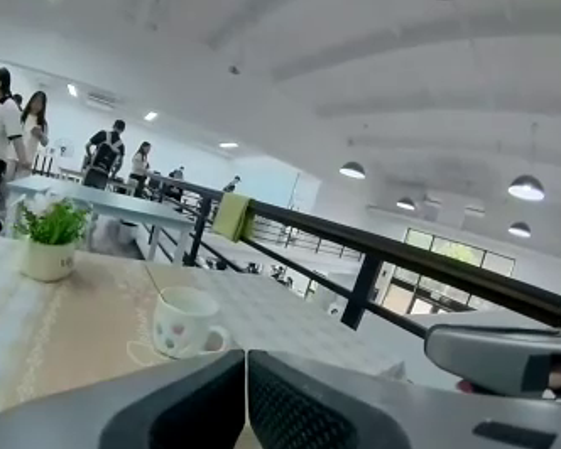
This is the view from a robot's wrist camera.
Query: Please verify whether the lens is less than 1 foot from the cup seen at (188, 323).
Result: Yep
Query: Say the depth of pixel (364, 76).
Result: Approximately 8.9 feet
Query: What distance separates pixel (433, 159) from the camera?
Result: Approximately 12.1 feet
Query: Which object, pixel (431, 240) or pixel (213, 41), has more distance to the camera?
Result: Pixel (431, 240)
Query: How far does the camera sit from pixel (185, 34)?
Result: Approximately 8.3 feet
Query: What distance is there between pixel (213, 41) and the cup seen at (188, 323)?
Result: Approximately 11.1 feet
